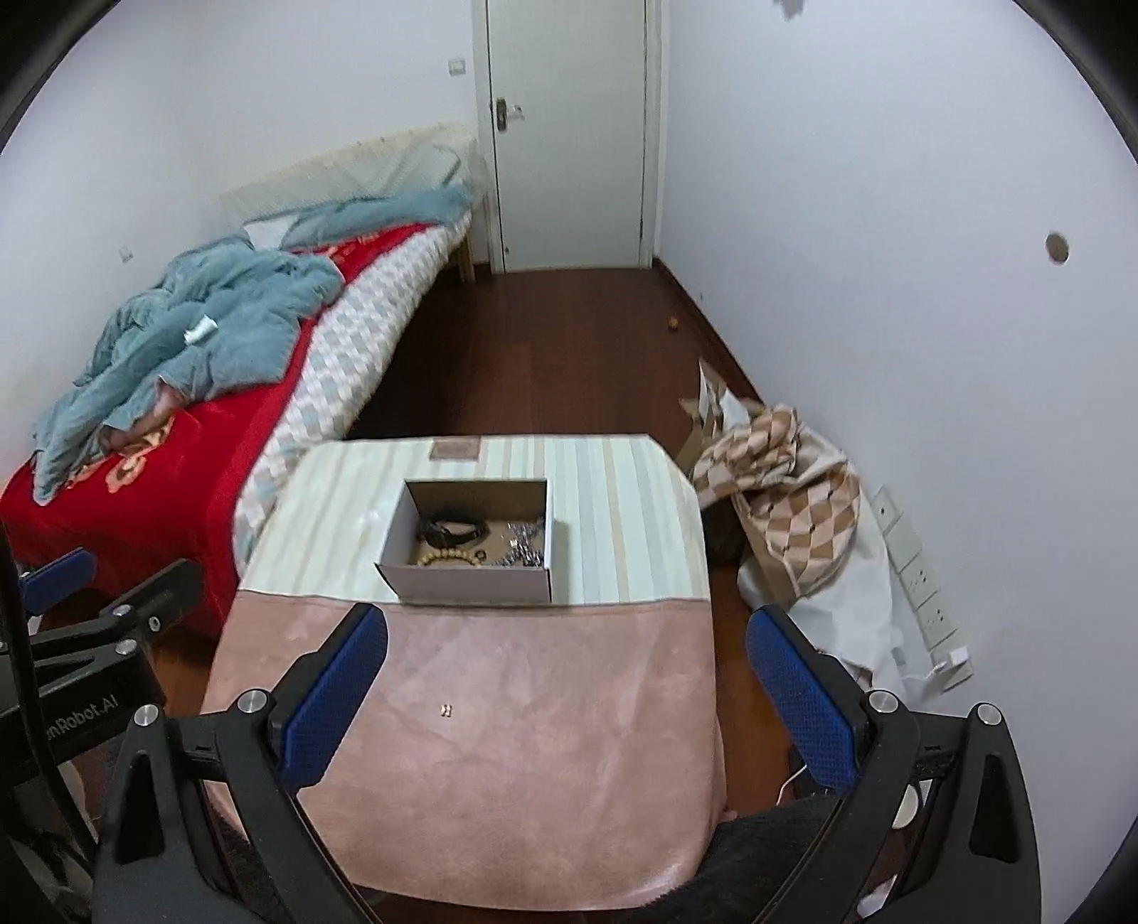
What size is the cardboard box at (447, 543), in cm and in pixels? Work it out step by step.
Real span ≈ 19.4 cm
Edges: (385, 543), (551, 543)
Span in pixels = 551 − 385 = 166 px
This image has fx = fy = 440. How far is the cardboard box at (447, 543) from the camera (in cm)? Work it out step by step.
Depth = focal length × real span ÷ span in pixels = 440 × 19.4 ÷ 166 = 51.4 cm
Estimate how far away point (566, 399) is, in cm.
146.4
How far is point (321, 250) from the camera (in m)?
1.483
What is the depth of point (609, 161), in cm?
186.3
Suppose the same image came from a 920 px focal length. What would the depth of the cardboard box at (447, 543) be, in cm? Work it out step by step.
Depth = focal length × real span ÷ span in pixels = 920 × 19.4 ÷ 166 = 107.5 cm
